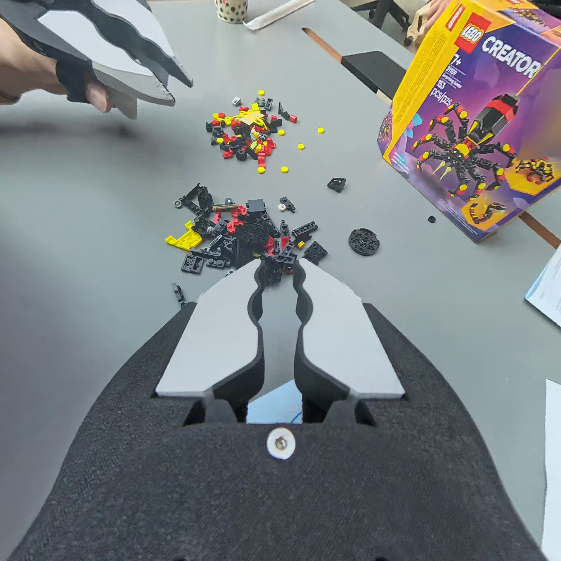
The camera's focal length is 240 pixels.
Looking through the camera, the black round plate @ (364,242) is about 24.4 cm away.
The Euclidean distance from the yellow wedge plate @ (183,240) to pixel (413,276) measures 22.7 cm.
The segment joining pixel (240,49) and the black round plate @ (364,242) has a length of 41.5 cm.
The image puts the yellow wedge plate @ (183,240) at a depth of 22.3 cm.
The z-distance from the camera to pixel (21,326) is 17.8 cm.
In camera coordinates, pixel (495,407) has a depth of 18.9 cm.
